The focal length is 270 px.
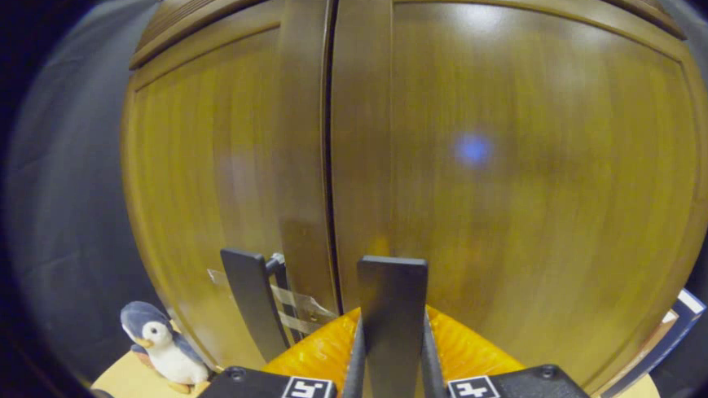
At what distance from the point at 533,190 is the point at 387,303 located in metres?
0.09

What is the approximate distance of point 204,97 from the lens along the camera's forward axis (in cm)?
14.5

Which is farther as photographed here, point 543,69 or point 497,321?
point 497,321

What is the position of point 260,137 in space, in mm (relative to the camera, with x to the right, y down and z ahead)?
(-54, -39, 138)

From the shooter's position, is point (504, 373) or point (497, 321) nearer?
point (504, 373)

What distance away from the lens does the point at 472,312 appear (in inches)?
4.84

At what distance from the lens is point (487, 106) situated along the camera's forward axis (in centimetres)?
9.6

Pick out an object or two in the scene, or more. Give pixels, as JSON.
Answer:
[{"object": "book", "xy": [662, 341]}, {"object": "penguin", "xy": [160, 337]}]

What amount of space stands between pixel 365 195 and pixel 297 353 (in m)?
0.09

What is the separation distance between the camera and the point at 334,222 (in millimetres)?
137

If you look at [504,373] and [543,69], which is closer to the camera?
[504,373]

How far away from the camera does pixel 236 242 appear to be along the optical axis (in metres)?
0.17

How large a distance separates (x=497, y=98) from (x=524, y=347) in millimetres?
172

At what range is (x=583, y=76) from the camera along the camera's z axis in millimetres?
74

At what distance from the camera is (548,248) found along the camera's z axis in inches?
3.96

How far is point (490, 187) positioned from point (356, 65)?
91 millimetres

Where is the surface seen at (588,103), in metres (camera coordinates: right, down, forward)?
(0.107, -0.054, 0.077)

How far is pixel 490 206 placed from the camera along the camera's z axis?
10.7cm
